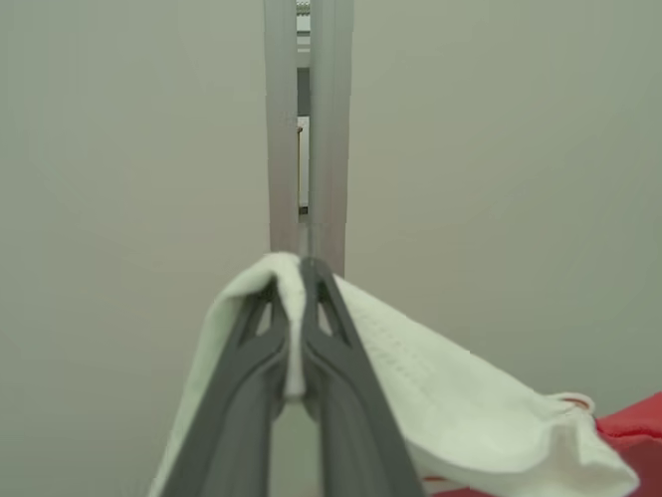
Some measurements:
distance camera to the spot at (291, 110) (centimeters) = 44.1
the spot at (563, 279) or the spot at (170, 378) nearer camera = spot at (170, 378)
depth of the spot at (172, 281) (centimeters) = 43.6
